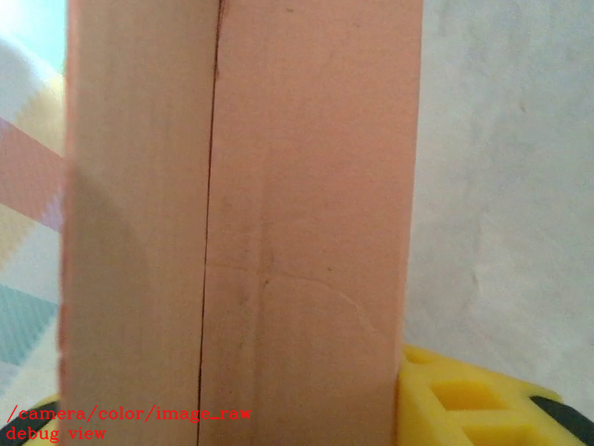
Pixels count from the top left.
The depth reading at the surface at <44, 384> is 41cm.
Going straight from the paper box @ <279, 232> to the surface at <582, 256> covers 20cm.
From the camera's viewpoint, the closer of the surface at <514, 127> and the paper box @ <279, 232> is the paper box @ <279, 232>.
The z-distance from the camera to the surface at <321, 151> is 7cm.
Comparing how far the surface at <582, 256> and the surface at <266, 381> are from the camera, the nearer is the surface at <266, 381>.
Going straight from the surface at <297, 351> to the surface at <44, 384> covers 47cm.
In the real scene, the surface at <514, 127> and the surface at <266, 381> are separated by 27cm, point to point.
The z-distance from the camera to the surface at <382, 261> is 7cm.
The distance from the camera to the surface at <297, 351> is 7cm.
